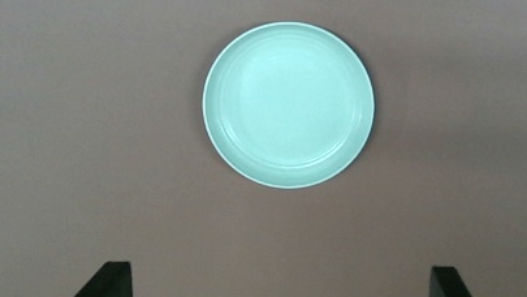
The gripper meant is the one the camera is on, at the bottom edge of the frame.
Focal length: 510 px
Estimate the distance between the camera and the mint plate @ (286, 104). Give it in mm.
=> 608
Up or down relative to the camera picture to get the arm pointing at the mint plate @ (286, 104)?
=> up
